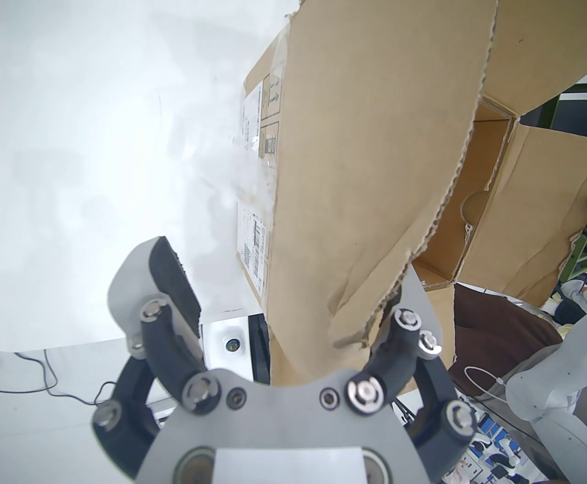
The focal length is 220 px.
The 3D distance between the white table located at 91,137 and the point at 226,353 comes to 27.0 inches.
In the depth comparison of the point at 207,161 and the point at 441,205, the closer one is the point at 441,205.
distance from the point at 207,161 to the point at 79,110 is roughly 5.7 inches
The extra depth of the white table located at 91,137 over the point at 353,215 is 5.7 inches.
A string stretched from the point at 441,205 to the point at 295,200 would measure 3.1 inches.
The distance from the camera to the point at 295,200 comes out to 5.1 inches.
